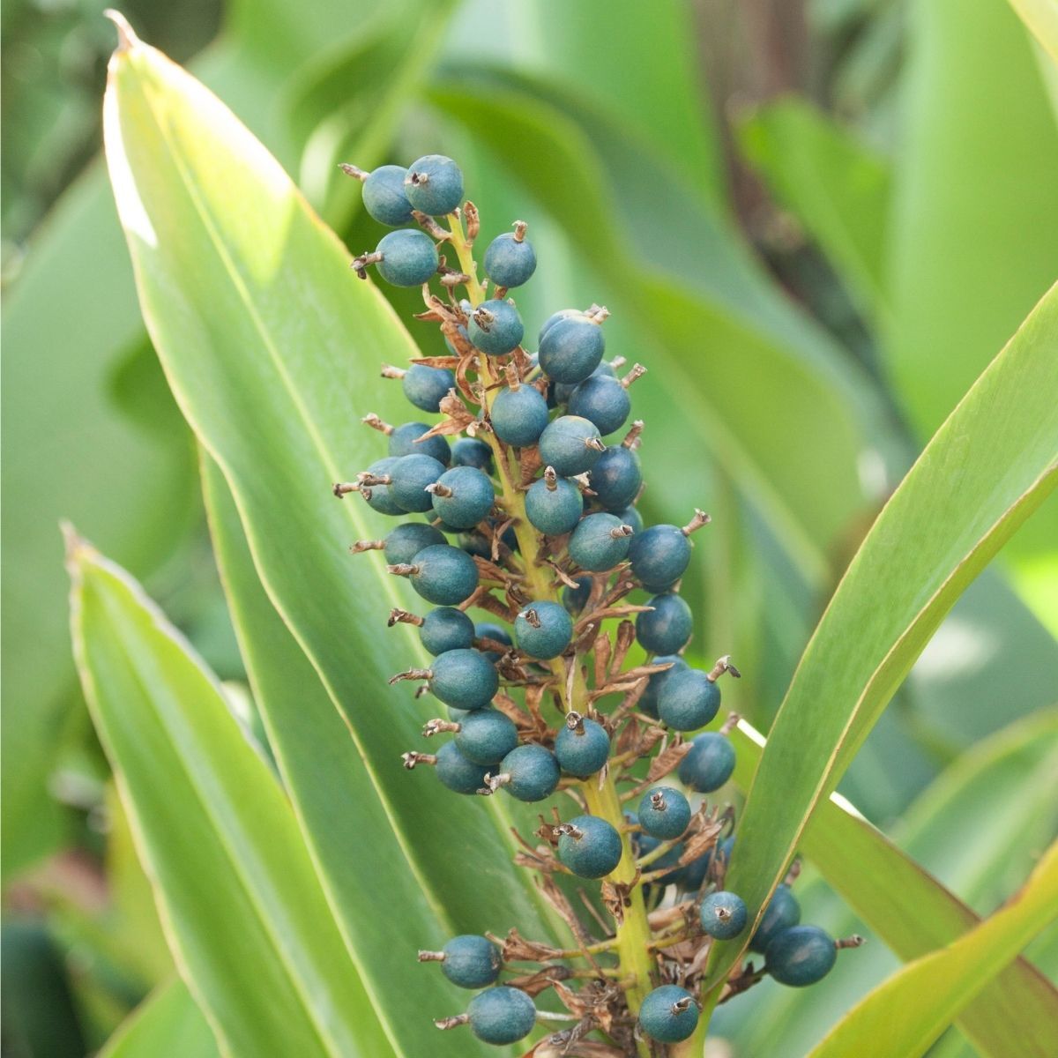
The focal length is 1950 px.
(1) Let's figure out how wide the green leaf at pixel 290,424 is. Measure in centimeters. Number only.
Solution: 4.3
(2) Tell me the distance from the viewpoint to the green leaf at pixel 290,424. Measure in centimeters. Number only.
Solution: 38.7
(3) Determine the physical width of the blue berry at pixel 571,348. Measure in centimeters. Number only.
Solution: 1.1
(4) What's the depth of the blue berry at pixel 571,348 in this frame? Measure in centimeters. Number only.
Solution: 32.8
